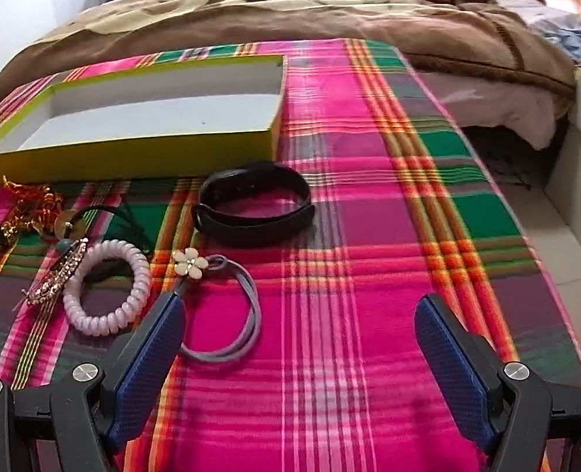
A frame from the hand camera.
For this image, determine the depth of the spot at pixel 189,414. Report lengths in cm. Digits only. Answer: 12.5
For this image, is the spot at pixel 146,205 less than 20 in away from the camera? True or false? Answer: True.
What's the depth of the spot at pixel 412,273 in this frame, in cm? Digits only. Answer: 16.9
